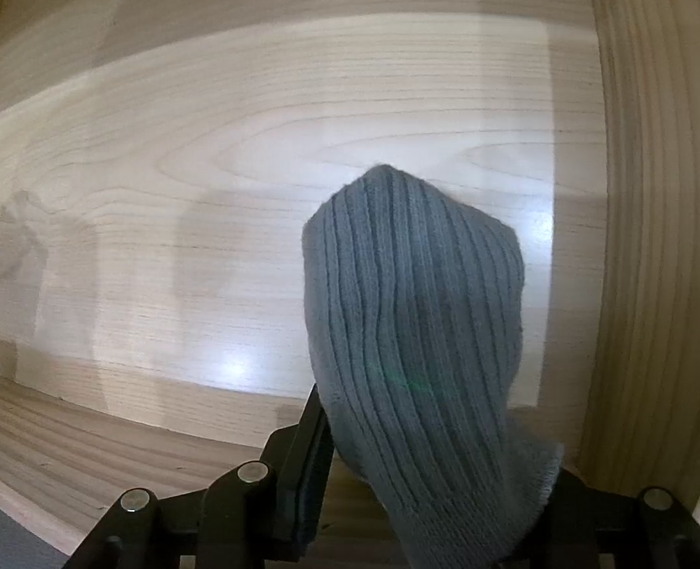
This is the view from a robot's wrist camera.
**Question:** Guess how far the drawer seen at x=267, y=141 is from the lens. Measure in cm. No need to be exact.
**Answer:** 13 centimeters or so.

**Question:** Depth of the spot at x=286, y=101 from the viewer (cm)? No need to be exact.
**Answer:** Roughly 13 centimeters.

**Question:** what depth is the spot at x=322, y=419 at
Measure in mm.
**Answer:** Roughly 95 millimeters from the viewpoint.

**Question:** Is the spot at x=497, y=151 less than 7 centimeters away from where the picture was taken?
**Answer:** no

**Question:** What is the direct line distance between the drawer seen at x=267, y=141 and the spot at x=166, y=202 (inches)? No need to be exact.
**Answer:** Roughly 2 inches.

